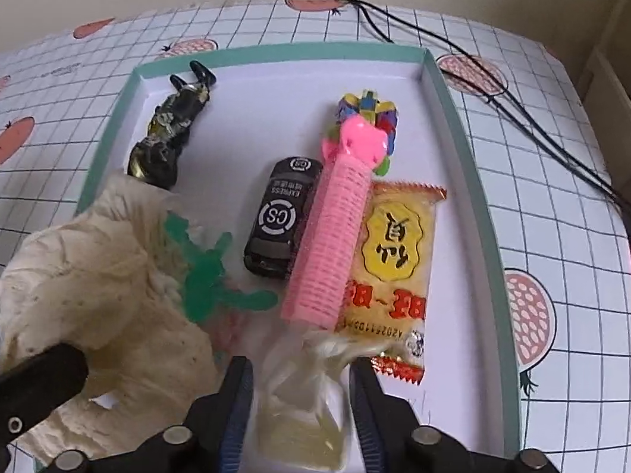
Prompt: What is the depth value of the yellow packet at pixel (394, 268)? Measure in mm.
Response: 163 millimeters

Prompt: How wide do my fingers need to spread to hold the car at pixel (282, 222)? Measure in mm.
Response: 23 millimeters

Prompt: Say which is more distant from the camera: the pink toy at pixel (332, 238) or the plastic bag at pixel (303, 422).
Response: The pink toy

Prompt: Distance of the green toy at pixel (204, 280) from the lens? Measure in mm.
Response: 163 millimeters

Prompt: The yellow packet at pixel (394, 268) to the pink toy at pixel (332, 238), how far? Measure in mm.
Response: 32 millimeters

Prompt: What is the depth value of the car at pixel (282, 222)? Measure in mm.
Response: 172 millimeters

